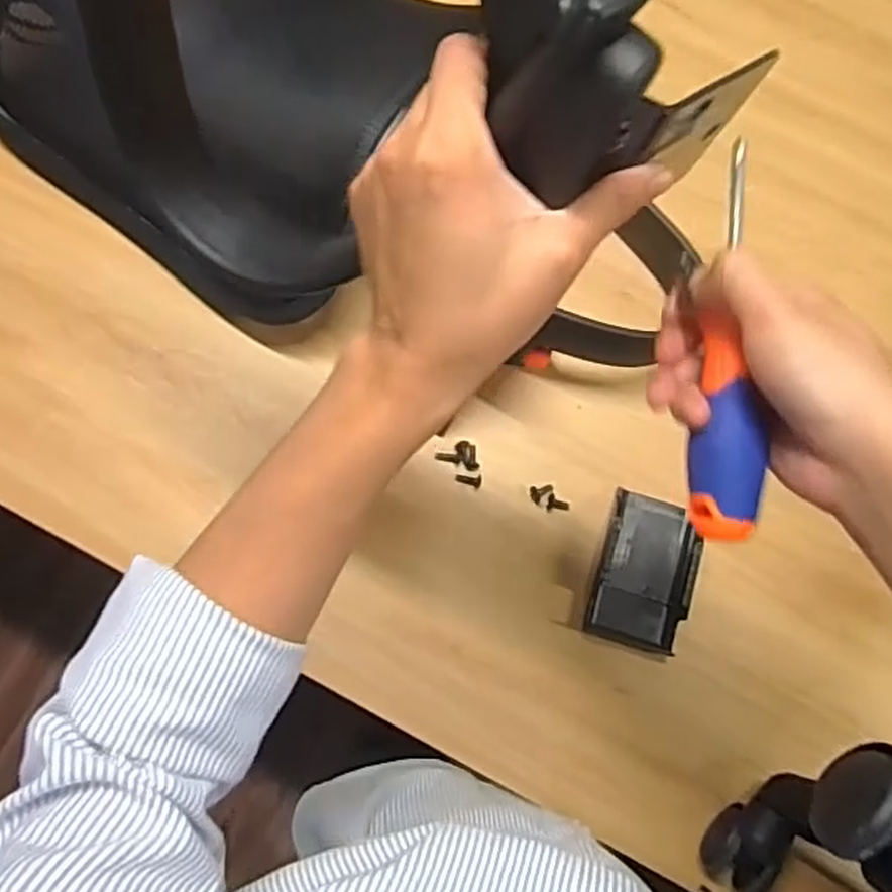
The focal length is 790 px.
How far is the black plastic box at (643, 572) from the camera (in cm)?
66.9
